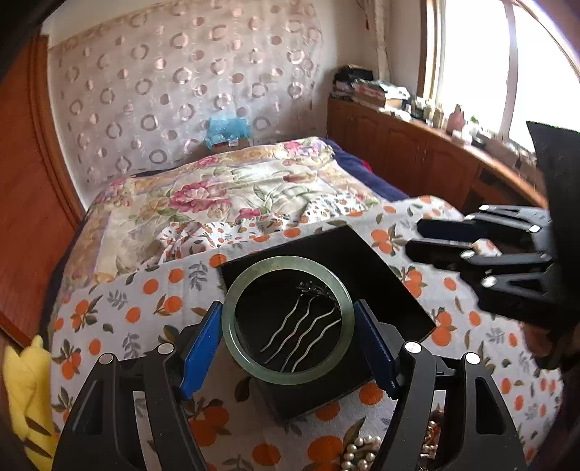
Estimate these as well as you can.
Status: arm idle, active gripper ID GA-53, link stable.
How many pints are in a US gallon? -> There are 8 pints in a US gallon.
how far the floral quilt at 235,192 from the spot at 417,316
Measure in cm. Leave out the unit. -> 87.4
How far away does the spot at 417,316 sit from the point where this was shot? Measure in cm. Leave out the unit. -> 14.5
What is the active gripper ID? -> GA-53
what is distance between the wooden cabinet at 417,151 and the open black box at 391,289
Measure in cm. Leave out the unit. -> 142.0
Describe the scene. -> A bedroom has a bed covered in floral fabric, with an open black box holding thin metal prongs on it. Black and blue gripper parts with a round, pale green ring reach in from the edges. Wooden furniture and a bright window are in the background.
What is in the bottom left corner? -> It is a soft-looking yellow object.
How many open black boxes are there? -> Just one.
